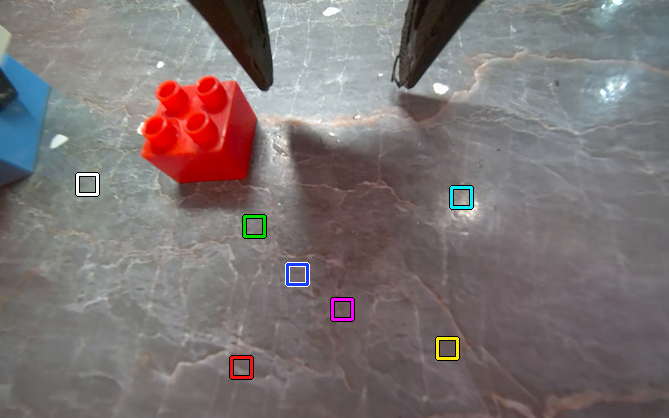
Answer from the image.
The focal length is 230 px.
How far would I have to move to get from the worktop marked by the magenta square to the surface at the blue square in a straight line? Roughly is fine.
0.02 meters
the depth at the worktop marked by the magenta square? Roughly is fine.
0.08 meters
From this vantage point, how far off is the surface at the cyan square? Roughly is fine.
0.08 meters
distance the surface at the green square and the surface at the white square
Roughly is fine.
0.09 meters
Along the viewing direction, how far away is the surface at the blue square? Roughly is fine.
0.08 meters
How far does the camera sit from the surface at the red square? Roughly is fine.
0.07 meters
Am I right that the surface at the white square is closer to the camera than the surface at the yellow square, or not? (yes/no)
no
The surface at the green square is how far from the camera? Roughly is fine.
0.09 meters
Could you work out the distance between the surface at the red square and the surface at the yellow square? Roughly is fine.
0.06 meters
